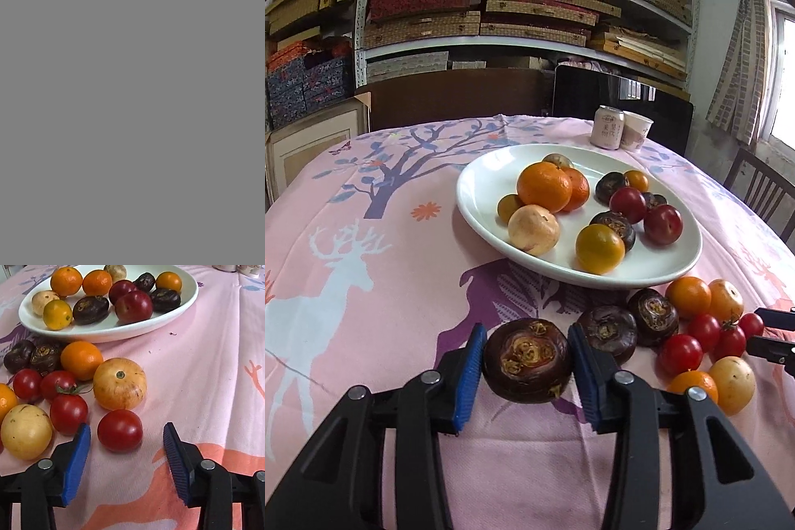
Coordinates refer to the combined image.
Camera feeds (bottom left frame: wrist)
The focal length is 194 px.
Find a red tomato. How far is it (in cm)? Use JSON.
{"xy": [120, 430], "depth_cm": 11.9}
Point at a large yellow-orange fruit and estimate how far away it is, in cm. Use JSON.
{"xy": [119, 383], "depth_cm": 14.0}
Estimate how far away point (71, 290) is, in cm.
24.7
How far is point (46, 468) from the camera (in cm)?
7.2
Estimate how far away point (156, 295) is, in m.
0.227
